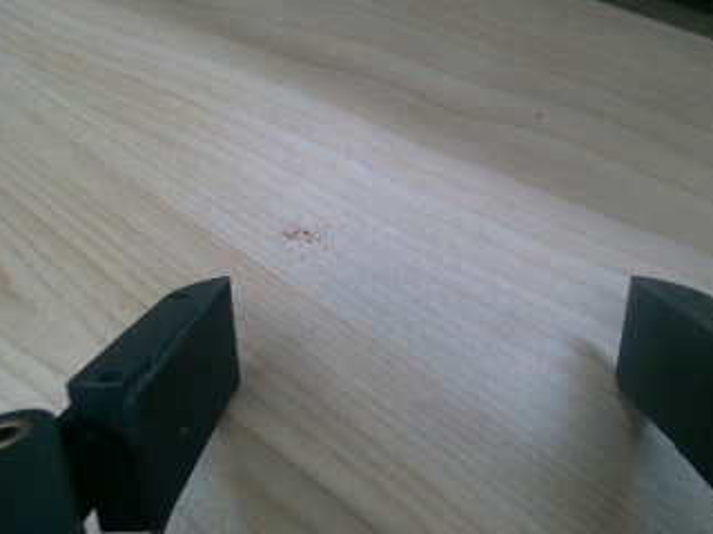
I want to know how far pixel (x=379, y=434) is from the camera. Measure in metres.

0.074 m

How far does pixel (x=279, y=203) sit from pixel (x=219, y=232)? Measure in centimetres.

1.3 cm

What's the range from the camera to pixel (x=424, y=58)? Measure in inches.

4.6 in

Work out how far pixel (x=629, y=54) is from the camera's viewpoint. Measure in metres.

0.113 m

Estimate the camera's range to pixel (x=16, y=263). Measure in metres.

0.095 m

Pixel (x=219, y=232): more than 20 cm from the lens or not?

Nope

